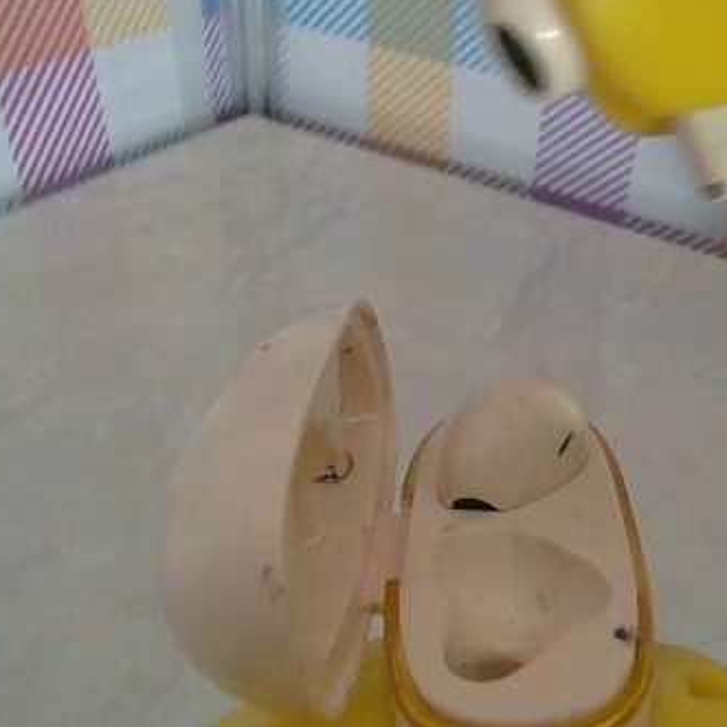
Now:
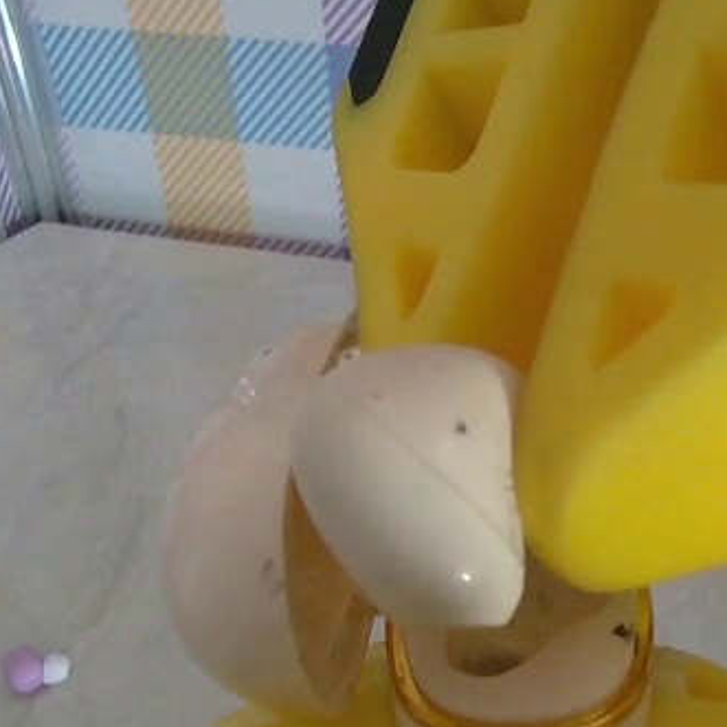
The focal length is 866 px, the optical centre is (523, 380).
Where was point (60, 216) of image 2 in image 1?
[266, 111]
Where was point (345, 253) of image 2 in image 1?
[534, 195]
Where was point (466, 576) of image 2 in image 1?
moved
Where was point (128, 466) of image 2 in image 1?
hidden
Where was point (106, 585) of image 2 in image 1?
hidden
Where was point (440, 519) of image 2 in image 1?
moved
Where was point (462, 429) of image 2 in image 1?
moved
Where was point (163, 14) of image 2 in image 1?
out of view
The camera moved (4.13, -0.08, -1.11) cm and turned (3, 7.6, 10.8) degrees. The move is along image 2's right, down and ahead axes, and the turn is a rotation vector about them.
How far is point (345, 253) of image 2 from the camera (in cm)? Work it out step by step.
In image 1: (534, 195)
Lens distortion: small
With the camera's turn undone = (534, 195) rotated by (-3, -7.6, -10.8) degrees = (389, 252)
Shift in x = 389 - 345 = 44 px
Pixels from centre = 389 - 523 = -134 px
Depth = (focal length * move right - pixels from centre * move ahead) / shift = (866 * 4.13 - (-134) * (-1.11)) / 44 = (3576.58 - 148.74) / 44 = 3427.84 / 44 = 77.9 cm
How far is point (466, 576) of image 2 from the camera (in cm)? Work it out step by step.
In image 1: it moved, so can't triangulate
Depth by eye ≈ 5.1 cm
